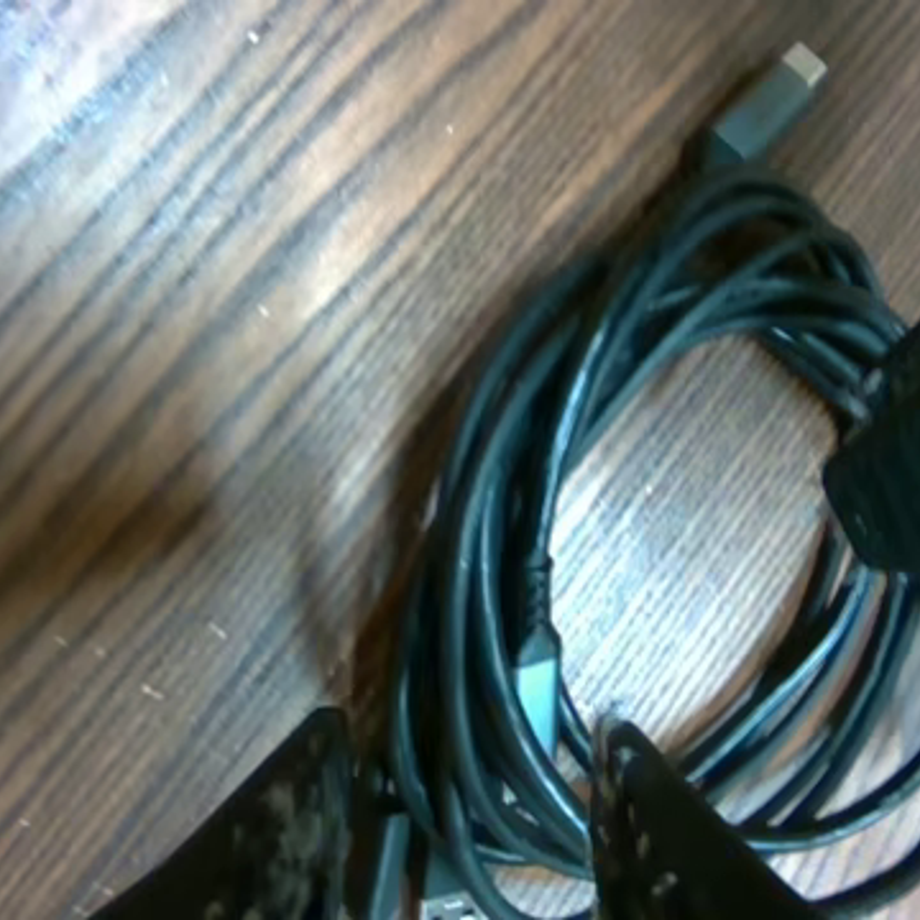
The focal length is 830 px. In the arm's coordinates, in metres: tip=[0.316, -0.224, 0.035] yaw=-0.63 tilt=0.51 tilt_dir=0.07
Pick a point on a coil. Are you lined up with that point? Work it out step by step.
Coil: at (520, 514)
Going straight down, the gripper lands at: (372, 635)
Error right in the picture ≈ 0.021 m
Error up in the picture ≈ 0.020 m
Picture right, in the arm's axes = (cos(yaw), sin(yaw)) = (cos(-0.63), sin(-0.63)) = (0.808, -0.589)
Picture up, in the arm's axes = (-sin(yaw), cos(yaw)) = (0.589, 0.808)
Move = error right × picture right + error up × picture up = 0.021 × (0.808, -0.589) + 0.020 × (0.589, 0.808) = (0.029, 0.004) m
Goal = tip + move = (0.316, -0.224) + (0.029, 0.004) = (0.345, -0.220) m
Distance to move = √(0.029² + 0.004²) = 0.029 m
Lined up (within 0.02 m)? 0.029 ≥ 0.02, so no
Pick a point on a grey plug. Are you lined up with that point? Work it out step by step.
Grey plug: at (767, 111)
Going straight down, the gripper lands at: (372, 635)
Error right in the picture ≈ 0.073 m
Error up in the picture ≈ 0.089 m
Picture right, in the arm's axes = (cos(yaw), sin(yaw)) = (cos(-0.63), sin(-0.63)) = (0.808, -0.589)
Picture up, in the arm's axes = (-sin(yaw), cos(yaw)) = (0.589, 0.808)
Move = error right × picture right + error up × picture up = 0.073 × (0.808, -0.589) + 0.089 × (0.589, 0.808) = (0.111, 0.029) m
Goal = tip + move = (0.316, -0.224) + (0.111, 0.029) = (0.427, -0.195) m
Distance to move = √(0.111² + 0.029²) = 0.115 m
Lined up (within 0.02 m)? 0.115 ≥ 0.02, so no
